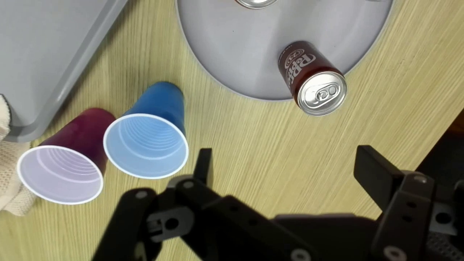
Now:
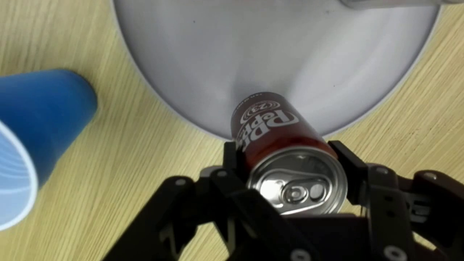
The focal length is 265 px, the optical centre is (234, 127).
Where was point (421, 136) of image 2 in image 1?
[408, 63]
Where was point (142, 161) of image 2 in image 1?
[217, 126]
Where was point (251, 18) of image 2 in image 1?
[268, 18]
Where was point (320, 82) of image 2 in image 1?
[324, 46]
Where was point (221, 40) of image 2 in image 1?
[252, 37]
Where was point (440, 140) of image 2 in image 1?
[424, 62]
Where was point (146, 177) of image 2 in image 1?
[222, 135]
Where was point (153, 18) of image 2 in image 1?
[208, 37]
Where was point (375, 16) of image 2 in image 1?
out of view
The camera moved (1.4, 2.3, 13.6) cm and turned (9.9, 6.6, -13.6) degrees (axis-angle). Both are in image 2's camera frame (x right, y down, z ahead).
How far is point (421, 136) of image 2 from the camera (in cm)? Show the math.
Match in image 1: (408, 63)
Lens distortion: small
Without the rotation = (408, 63) rotated by (-9.9, -6.6, 13.6) degrees = (370, 148)
Parallax in x = 370 - 421 = -51 px
Pixels from centre = 370 - 234 = 136 px
Depth = (focal length * move right - pixels from centre * move ahead) / parallax = (265 * 1.4 - 136 * 13.6) / (-51) = (371 - 1849.6) / (-51) = -1478.6 / (-51) = 29.0 cm
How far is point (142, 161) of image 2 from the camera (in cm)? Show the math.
Match in image 1: (217, 126)
Lens distortion: small
Without the rotation = (217, 126) rotated by (-9.9, -6.6, 13.6) degrees = (181, 164)
Parallax in x = 181 - 142 = 39 px
Pixels from centre = 181 - 234 = -53 px
Depth = (focal length * move right - pixels from centre * move ahead) / parallax = (265 * 1.4 - (-53) * 13.6) / 39 = (371 - (-720.8)) / 39 = 1091.8 / 39 = 28.0 cm
